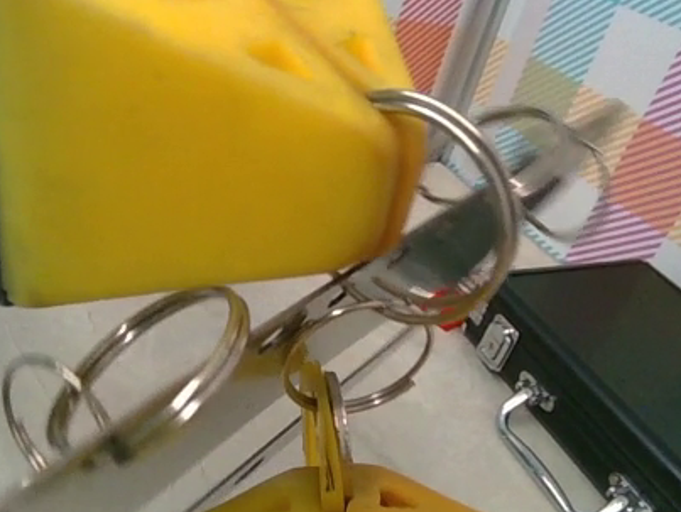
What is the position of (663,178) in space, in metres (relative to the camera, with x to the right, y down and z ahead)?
(0.320, -0.077, 0.663)

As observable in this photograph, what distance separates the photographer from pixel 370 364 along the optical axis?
48.3 centimetres

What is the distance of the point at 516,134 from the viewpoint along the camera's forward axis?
32.05 inches

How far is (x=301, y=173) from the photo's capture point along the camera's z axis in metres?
0.060

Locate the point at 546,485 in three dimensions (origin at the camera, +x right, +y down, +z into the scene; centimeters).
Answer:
(13.6, 15.1, 43.7)

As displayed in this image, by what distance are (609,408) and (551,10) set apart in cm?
50.7

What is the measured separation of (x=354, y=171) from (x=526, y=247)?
0.713 meters

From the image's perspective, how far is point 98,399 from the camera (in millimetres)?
403

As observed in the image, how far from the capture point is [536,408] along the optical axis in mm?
490

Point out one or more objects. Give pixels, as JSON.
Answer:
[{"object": "keyring", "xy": [92, 377]}, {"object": "thin yellow-orange key", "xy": [330, 435]}]

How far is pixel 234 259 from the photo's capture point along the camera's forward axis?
0.210 ft

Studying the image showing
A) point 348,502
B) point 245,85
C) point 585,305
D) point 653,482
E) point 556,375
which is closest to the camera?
point 245,85

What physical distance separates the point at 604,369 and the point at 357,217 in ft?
1.472

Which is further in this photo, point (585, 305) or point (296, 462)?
point (585, 305)

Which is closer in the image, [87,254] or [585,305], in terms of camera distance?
[87,254]

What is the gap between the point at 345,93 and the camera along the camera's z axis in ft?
0.200

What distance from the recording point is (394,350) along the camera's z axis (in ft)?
1.709

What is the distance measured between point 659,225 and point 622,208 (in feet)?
0.149
